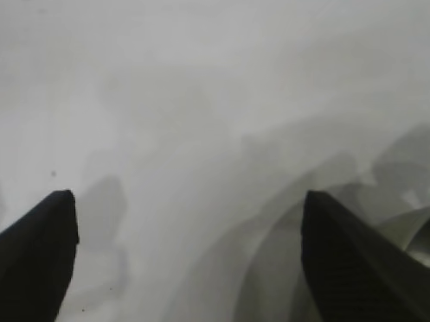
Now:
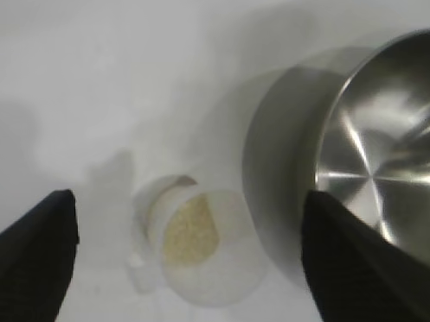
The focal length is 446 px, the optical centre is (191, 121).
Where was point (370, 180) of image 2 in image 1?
out of view
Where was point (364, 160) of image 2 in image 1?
hidden
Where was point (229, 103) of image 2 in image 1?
[214, 240]
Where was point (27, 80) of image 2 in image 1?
out of view
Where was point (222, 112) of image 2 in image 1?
[205, 252]
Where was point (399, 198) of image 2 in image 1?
out of view
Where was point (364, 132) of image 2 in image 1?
hidden
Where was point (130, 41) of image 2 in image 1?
[97, 154]
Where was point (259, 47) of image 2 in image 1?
[251, 169]
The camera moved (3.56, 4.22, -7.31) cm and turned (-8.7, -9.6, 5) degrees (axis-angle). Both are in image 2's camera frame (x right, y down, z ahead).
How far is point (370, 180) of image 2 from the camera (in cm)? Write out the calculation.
In image 1: out of view, so can't triangulate
Depth by eye ≈ 37.6 cm
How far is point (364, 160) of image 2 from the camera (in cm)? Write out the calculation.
In image 1: hidden, so can't triangulate
Depth by eye ≈ 37.4 cm
